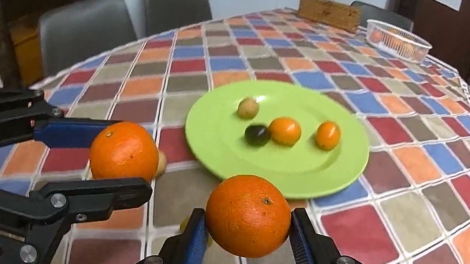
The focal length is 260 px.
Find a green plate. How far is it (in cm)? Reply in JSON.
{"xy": [303, 171], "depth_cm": 26.2}
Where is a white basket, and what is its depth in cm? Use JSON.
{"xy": [393, 40], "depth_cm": 70.0}
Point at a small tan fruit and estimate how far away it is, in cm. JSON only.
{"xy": [248, 108], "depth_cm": 31.7}
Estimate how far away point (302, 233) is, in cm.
9.5
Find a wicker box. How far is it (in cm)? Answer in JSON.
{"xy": [319, 10], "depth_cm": 89.1}
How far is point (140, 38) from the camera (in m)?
1.06
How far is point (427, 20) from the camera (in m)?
1.66
